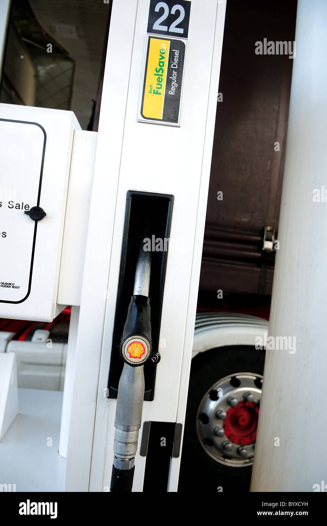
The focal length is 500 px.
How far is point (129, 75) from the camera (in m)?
1.689
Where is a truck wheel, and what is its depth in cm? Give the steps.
Pixel: (221, 419)
Endpoints: (210, 490), (233, 347)
Apparent size = √((233 − 210)² + (490 − 347)²) = 145 px
True size ≈ 89.0 cm
Depth = focal length × true size / apparent size = 500 × 89.0 / 145 = 306.9 cm
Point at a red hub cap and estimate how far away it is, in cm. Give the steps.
Pixel: (241, 423)
Endpoints: (237, 443), (247, 402)
Apparent size = √((247 − 237)² + (443 − 402)²) = 42 px
True size ≈ 26.3 cm
Depth = focal length × true size / apparent size = 500 × 26.3 / 42 = 313.1 cm
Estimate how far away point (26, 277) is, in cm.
173.1
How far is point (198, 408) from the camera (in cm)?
303.3
